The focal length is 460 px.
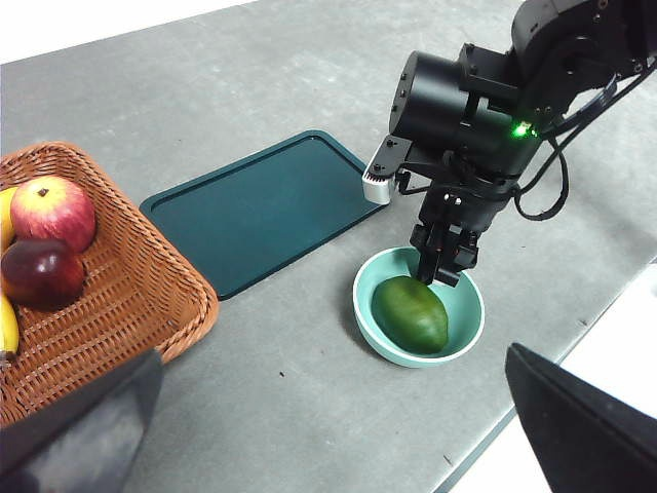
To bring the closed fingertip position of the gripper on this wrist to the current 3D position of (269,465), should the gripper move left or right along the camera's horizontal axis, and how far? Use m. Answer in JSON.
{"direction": "left", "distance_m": 0.054}

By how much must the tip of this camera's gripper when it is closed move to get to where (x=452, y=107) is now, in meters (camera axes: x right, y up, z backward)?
(0.082, 0.129, -0.211)

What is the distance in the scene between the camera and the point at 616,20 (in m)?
0.268

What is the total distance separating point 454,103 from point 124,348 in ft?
1.116

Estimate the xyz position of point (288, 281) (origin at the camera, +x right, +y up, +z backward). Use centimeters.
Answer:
(-4.9, -3.7, -48.4)

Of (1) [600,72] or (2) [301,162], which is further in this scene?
(2) [301,162]

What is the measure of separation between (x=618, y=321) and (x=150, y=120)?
61.3cm

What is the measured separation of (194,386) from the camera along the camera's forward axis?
1.333 ft

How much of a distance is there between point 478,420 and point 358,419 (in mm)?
108

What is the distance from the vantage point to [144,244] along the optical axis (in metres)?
0.430

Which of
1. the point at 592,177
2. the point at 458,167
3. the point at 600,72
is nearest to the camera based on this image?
the point at 600,72

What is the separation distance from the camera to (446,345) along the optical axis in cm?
43.0

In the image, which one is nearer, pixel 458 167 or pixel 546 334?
pixel 458 167

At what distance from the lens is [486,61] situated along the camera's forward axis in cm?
33.2

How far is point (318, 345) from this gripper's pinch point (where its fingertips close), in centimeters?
32.7

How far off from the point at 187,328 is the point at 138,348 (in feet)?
0.246

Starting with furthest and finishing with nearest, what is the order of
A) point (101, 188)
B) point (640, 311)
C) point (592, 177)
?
point (592, 177) → point (640, 311) → point (101, 188)

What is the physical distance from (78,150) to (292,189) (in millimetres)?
229

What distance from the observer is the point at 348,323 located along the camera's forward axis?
0.463 m

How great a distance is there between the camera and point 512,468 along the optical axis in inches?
15.47

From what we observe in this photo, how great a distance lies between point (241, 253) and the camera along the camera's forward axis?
495 millimetres

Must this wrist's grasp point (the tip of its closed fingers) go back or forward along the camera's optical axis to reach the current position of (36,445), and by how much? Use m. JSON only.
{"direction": "back", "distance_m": 0.045}

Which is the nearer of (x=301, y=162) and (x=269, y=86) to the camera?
(x=301, y=162)

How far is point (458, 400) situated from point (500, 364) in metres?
0.061

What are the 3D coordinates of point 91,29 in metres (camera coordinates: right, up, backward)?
(-0.374, 0.333, -0.715)

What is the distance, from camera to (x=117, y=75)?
67.6cm

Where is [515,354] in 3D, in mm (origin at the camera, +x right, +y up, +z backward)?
(44, -27, -115)
